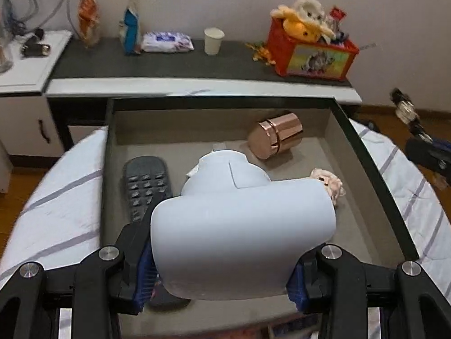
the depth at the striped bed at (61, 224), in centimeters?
I'd say 23.3 cm.
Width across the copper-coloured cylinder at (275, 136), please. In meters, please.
It's about 0.044 m across.
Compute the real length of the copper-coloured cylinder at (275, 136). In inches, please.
I'd put the copper-coloured cylinder at (275, 136) at 2.7 in.
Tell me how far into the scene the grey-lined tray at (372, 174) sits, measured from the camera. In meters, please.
Maybe 0.274 m.
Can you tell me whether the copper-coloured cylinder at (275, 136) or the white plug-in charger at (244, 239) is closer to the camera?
the white plug-in charger
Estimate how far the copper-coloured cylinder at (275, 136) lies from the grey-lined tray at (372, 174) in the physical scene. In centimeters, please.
Roughly 12.1 cm in a straight line.
